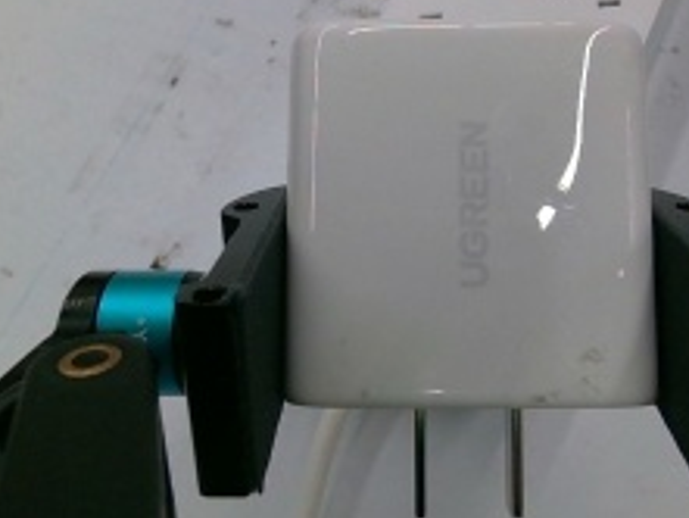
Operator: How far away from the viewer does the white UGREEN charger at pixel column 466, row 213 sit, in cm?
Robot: 8.6cm from the camera.
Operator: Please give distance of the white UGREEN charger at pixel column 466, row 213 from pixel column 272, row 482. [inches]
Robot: Estimated: 6.2in.
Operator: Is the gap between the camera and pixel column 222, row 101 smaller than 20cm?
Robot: no
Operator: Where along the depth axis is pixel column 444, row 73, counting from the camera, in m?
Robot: Looks like 0.088m.
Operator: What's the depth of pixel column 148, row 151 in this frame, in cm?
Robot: Approximately 26.3cm.
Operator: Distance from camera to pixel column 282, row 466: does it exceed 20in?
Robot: no
